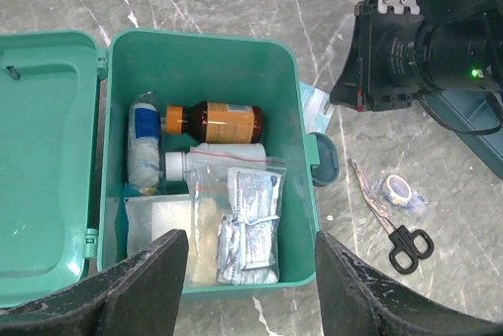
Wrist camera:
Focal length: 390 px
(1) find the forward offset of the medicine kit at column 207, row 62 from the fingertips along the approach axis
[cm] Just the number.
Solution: 24.4
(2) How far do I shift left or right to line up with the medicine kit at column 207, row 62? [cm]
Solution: left by 5.9
